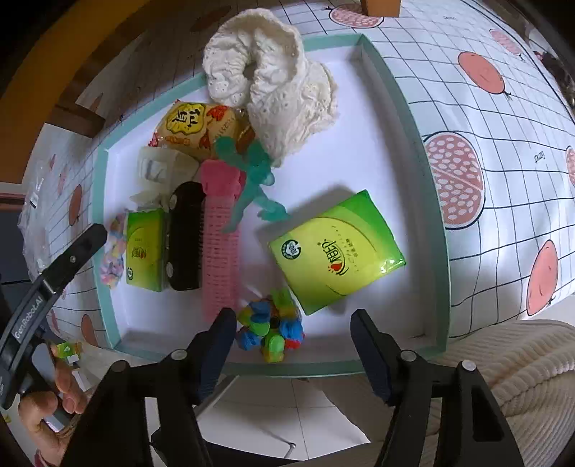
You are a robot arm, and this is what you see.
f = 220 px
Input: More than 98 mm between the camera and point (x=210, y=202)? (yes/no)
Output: Yes
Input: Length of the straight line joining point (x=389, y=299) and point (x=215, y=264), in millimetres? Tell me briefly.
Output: Approximately 112 mm.
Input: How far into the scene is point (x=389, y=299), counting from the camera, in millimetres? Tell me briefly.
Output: 131 mm from the camera.
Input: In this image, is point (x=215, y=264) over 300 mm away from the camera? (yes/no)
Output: No
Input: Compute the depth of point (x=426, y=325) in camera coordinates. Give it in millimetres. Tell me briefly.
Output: Depth: 123 mm.
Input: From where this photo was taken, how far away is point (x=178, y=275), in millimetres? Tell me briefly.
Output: The depth is 126 mm.
